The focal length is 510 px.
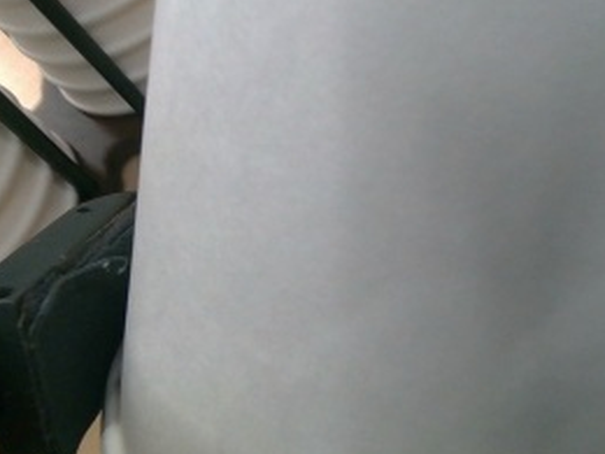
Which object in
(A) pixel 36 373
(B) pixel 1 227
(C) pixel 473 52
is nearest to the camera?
(C) pixel 473 52

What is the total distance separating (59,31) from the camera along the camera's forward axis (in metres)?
0.163

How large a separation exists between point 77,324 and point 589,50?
71mm

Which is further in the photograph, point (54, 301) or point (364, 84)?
point (54, 301)

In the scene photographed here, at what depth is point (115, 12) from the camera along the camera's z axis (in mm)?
171

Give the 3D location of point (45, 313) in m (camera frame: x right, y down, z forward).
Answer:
(-0.033, 0.011, 0.068)

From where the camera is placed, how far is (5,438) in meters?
0.072

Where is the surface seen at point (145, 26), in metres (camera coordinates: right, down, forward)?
(-0.054, -0.070, 0.179)

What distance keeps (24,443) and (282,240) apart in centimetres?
5.2

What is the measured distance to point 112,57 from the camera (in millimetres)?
182

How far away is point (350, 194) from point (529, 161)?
0.016m

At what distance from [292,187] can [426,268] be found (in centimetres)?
1.5

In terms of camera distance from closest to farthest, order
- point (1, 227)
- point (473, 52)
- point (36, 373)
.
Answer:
1. point (473, 52)
2. point (36, 373)
3. point (1, 227)

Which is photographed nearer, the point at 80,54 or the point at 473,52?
the point at 473,52

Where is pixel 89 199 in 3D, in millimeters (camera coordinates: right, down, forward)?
(-79, -10, 195)

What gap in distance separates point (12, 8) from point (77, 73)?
30 mm

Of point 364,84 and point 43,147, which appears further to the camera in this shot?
point 43,147

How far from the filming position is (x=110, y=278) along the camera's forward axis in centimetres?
7.8

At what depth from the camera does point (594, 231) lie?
4.5 centimetres

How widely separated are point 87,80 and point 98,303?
0.143 metres

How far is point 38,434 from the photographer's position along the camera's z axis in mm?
71

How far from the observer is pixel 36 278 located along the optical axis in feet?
0.228

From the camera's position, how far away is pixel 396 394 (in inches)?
1.96
